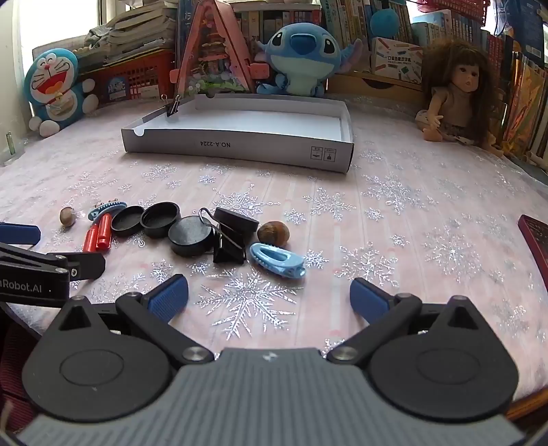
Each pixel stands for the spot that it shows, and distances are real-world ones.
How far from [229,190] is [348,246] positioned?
0.118 meters

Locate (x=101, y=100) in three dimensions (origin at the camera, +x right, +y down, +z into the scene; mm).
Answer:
(-501, -350, 571)

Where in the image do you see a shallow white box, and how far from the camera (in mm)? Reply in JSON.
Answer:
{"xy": [239, 151], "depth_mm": 273}

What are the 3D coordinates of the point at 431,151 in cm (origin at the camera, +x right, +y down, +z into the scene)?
(25.5, -10.9, 34.1)

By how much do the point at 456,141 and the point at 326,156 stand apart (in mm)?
353

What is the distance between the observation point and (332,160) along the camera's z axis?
0.847ft

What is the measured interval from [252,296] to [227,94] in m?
0.424

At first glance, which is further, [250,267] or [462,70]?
[462,70]

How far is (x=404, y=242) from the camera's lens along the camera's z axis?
0.611ft

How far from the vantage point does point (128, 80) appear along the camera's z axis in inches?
21.13

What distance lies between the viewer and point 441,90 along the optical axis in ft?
1.259

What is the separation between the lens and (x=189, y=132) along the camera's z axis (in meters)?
0.271

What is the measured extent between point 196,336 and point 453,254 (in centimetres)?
20.2

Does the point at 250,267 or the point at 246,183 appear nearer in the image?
the point at 250,267

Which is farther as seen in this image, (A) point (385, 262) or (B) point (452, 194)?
(B) point (452, 194)

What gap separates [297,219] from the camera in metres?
0.206

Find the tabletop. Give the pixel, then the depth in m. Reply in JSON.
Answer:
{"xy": [411, 191], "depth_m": 0.244}

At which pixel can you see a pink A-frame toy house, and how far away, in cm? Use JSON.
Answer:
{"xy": [214, 51], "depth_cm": 42.6}

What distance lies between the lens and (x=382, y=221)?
0.206 metres

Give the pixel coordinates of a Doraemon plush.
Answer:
(55, 91)

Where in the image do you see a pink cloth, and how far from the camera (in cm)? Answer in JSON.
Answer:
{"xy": [427, 213], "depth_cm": 21.7}

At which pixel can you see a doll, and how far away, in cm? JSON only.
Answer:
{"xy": [455, 100], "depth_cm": 37.3}

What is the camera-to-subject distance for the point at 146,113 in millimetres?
469
